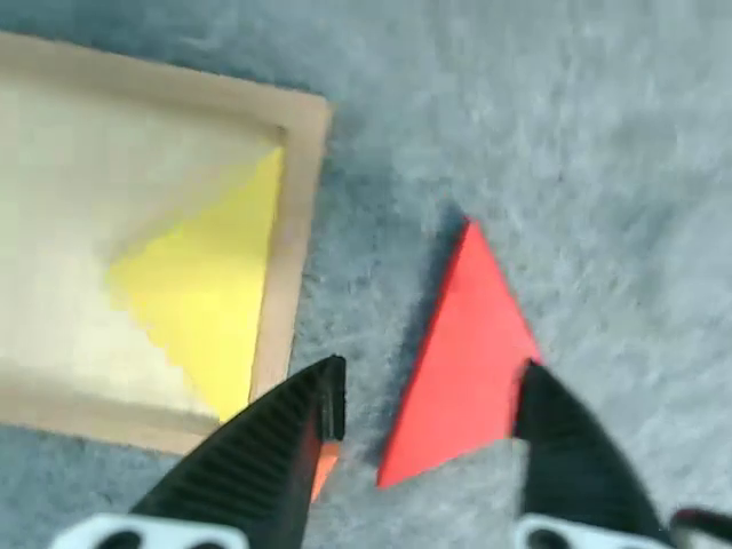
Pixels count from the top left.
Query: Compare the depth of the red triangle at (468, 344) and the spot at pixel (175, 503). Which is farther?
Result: the red triangle at (468, 344)
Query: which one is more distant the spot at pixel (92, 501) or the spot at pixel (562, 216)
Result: the spot at pixel (92, 501)
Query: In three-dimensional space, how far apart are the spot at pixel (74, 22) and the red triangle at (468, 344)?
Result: roughly 15.1 centimeters
